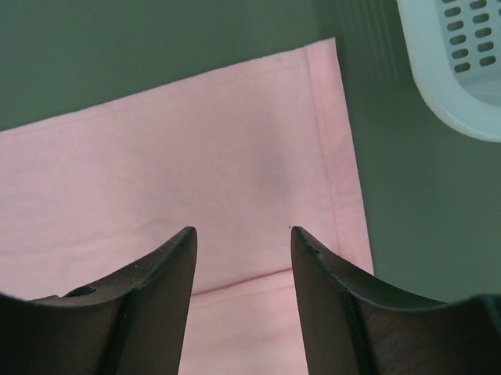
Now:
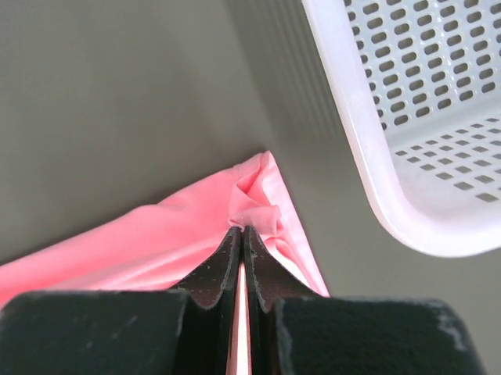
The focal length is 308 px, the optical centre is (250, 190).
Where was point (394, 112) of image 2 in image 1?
[455, 59]
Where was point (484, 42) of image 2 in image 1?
out of view
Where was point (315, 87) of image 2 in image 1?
[376, 32]
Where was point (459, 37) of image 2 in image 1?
out of view
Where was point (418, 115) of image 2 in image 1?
[482, 64]
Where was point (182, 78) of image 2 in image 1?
[252, 17]
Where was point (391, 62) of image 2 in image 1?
[458, 9]
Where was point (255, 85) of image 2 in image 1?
[318, 27]
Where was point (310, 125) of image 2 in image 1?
[366, 68]
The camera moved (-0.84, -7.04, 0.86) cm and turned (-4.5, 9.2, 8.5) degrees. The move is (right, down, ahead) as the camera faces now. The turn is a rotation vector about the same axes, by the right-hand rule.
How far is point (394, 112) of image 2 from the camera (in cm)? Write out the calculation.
Match in image 1: (455, 59)
Lens distortion: small
Without the rotation = (455, 59) rotated by (4.5, -9.2, -8.5) degrees = (375, 17)
Disparity in y = 17 - 112 = -95 px
Pixels from centre = 17 - 190 = -173 px
Depth = (focal length * move down - pixels from centre * move ahead) / disparity = (308 * (-7.04) - (-173) * 0.86) / (-95) = (-2168.32 - (-148.78)) / (-95) = -2019.54 / (-95) = 21.3 cm
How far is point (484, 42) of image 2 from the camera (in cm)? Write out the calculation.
Match in image 1: out of view, so can't triangulate
Depth ≈ 20.3 cm
